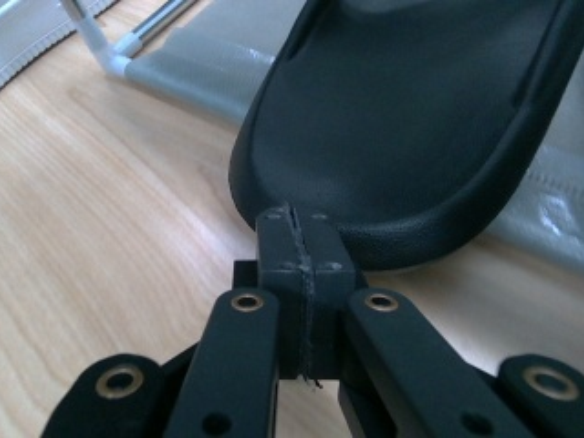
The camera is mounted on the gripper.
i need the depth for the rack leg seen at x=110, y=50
roughly 21.6 cm
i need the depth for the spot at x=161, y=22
roughly 23.7 cm
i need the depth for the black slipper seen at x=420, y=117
roughly 11.8 cm
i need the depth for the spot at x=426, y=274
roughly 13.6 cm
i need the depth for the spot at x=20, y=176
roughly 19.4 cm
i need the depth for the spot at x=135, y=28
roughly 23.1 cm
